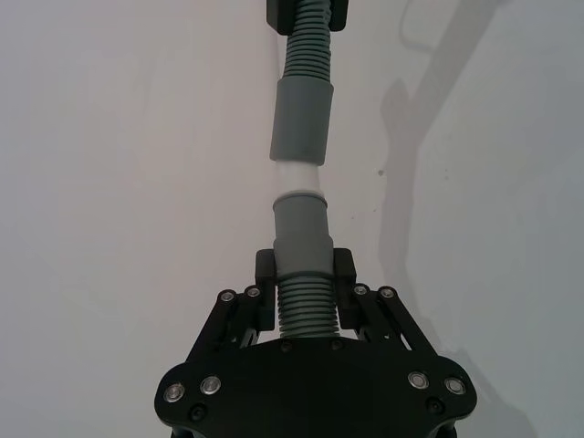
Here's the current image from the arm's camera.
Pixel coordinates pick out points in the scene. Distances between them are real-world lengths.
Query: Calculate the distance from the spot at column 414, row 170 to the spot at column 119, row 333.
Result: I'd say 30.3 cm.
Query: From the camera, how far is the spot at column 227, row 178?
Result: The depth is 38.8 cm.
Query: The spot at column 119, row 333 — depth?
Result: That's 34.2 cm.
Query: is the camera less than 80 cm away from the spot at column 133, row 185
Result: yes
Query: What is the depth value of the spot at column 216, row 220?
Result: I'd say 37.9 cm.
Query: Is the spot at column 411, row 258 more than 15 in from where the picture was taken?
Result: no
